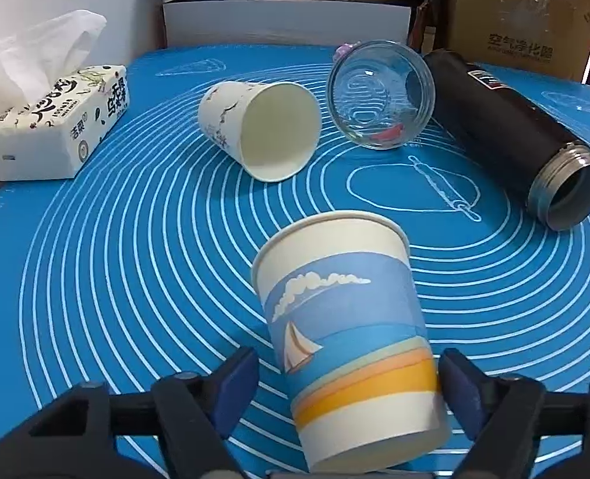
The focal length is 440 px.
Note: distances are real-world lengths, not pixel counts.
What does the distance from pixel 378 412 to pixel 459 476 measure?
5.9cm

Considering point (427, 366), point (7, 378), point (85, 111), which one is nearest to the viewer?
point (427, 366)

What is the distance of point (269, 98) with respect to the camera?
274 mm

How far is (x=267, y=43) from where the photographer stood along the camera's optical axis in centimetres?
57.9

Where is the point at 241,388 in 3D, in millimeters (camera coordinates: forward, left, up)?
(120, 16, -43)

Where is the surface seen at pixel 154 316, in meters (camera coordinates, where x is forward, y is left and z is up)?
(0.217, 0.074, -0.040)

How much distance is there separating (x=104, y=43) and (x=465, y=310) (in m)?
0.52

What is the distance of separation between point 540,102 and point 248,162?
388 millimetres

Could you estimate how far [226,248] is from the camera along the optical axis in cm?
25.5

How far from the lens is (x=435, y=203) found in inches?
11.34

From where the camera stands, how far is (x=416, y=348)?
0.421ft

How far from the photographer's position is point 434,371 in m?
0.13

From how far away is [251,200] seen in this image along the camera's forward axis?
0.955ft

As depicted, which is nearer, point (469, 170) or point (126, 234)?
point (126, 234)

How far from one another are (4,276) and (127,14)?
43.3cm

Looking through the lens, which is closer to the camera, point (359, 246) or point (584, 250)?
point (359, 246)

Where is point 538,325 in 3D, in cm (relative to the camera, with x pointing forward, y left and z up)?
(20.5, -13.0, -4.6)

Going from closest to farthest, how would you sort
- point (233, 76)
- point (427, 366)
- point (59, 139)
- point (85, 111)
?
point (427, 366) → point (59, 139) → point (85, 111) → point (233, 76)

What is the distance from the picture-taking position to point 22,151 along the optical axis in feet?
0.98

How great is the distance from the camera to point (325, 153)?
33.8cm

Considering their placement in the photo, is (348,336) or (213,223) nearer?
(348,336)

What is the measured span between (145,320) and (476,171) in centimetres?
26.4
